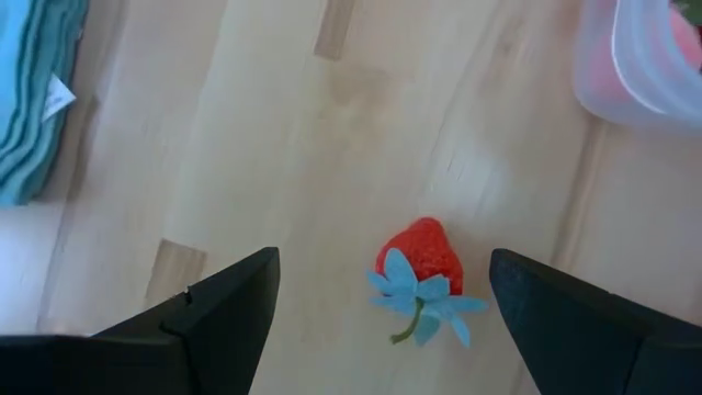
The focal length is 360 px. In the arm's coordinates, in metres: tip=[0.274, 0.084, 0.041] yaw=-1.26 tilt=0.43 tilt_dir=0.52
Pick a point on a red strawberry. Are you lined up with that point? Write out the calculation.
Red strawberry: at (420, 241)
Going straight down, the gripper lands at: (387, 256)
Error right in the picture ≈ 0.013 m
Error up in the picture ≈ 0.005 m
Picture right, in the arm's axes = (cos(yaw), sin(yaw)) = (cos(-1.26), sin(-1.26)) = (0.306, -0.952)
Picture up, in the arm's axes = (-sin(yaw), cos(yaw)) = (0.952, 0.306)
Move = error right · picture right + error up · picture up = 0.013 · (0.306, -0.952) + 0.005 · (0.952, 0.306) = (0.009, -0.011) m
Goal = tip + move = (0.274, 0.084) + (0.009, -0.011) = (0.283, 0.073) m
Length of the move = √(0.009² + (-0.011)²) = 0.014 m
Lined up (within 0.02 m)? 0.014 < 0.02, so yes
